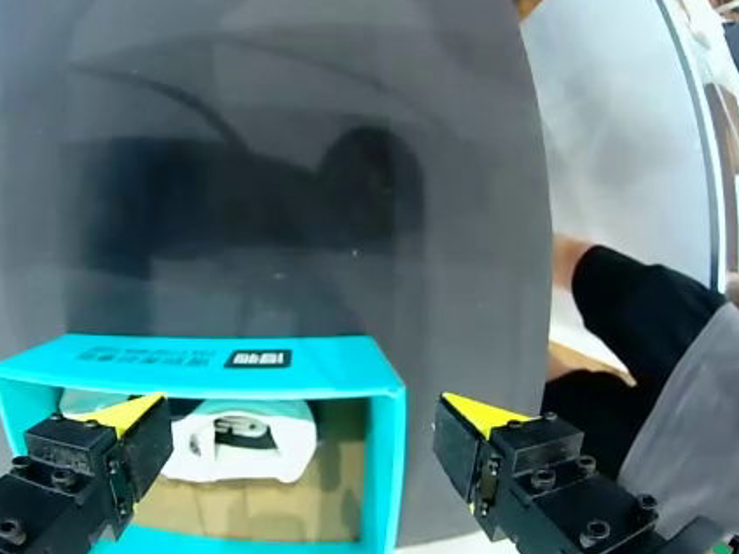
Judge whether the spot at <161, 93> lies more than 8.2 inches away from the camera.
yes
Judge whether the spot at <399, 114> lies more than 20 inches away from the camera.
no
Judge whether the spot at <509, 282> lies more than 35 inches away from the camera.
no
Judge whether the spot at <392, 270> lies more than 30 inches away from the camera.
no
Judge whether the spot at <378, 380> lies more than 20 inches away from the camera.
no
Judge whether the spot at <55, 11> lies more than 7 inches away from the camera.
yes
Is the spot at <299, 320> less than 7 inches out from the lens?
no
